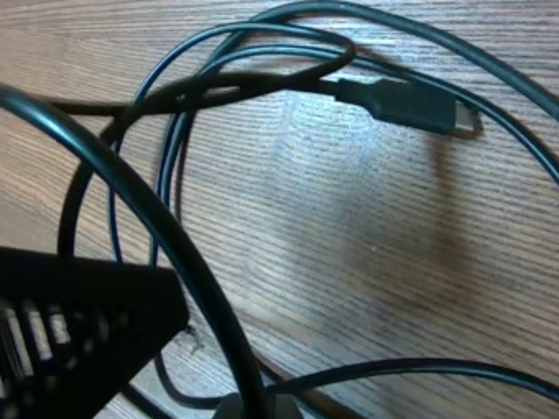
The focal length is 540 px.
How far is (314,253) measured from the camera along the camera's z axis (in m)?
0.186

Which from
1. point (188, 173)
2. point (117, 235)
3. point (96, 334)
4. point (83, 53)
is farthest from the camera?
point (83, 53)

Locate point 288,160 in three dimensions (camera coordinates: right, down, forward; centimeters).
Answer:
(0.3, -1.8, 19.5)

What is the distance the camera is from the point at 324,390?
0.592 ft

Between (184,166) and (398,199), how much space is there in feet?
0.323

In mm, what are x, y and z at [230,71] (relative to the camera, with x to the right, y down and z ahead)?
(-19, -54, 210)

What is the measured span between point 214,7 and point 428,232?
13.0 cm

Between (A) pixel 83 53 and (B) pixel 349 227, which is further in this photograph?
(A) pixel 83 53

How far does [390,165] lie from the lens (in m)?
0.171

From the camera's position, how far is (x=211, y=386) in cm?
21.2

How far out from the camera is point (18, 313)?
0.108 metres

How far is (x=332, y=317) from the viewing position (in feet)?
0.591

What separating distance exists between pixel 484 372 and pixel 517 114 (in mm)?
72

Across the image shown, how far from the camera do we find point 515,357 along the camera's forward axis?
0.478 feet

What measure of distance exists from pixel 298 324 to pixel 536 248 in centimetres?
8.2

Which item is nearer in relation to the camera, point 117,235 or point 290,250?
point 290,250

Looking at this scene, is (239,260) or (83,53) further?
(83,53)

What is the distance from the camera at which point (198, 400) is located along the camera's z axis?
0.709ft

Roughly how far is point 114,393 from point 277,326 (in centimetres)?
8.4

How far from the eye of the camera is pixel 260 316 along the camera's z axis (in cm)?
19.9

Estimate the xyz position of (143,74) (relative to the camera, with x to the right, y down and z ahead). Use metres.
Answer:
(-0.063, -0.063, 0.247)

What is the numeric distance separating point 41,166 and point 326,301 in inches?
7.87

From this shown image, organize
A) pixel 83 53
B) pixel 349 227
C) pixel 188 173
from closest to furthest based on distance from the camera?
pixel 349 227, pixel 188 173, pixel 83 53
